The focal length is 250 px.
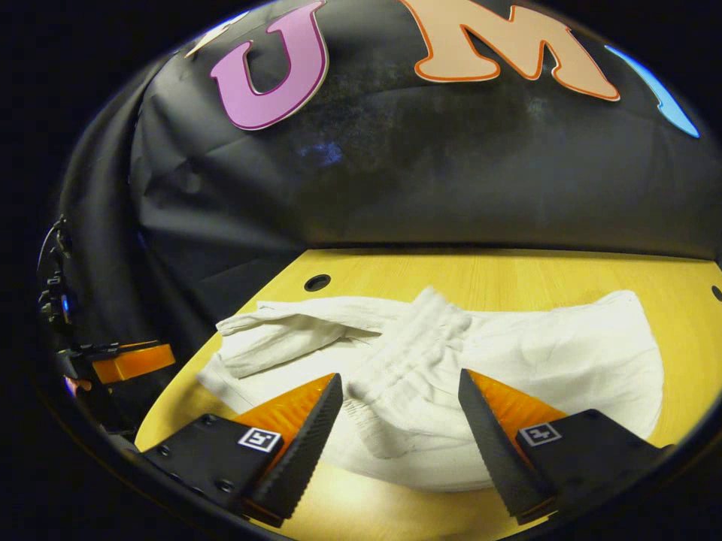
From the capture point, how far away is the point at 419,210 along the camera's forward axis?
0.405m

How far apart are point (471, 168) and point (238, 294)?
69.4 centimetres

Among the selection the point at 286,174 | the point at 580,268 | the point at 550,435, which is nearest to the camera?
the point at 550,435

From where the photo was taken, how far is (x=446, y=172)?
32.7 centimetres

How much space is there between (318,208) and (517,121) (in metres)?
0.404

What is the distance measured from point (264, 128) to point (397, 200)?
0.310m

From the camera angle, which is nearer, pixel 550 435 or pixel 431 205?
pixel 550 435

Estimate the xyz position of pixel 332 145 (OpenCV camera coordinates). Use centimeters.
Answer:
(-5.8, -24.2, 36.1)

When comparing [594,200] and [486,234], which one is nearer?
[594,200]

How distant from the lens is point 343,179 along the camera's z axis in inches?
15.96

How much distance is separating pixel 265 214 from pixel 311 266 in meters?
0.184

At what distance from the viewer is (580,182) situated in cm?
22.8

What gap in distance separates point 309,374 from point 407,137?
408 mm

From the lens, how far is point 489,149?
27.1 centimetres

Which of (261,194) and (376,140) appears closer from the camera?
(376,140)

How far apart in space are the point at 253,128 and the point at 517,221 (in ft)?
1.726

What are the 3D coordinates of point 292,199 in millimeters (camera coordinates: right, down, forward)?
(-146, -167, 473)

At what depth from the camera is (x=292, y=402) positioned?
10.9 centimetres

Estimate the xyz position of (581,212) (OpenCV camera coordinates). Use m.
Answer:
(0.360, -0.118, 0.263)

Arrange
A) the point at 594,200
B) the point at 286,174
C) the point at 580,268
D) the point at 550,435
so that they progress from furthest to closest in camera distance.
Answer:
the point at 286,174
the point at 580,268
the point at 594,200
the point at 550,435

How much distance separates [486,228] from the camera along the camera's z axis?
1.253 feet

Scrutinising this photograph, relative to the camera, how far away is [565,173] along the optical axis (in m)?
0.232

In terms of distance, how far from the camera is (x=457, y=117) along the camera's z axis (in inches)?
10.22
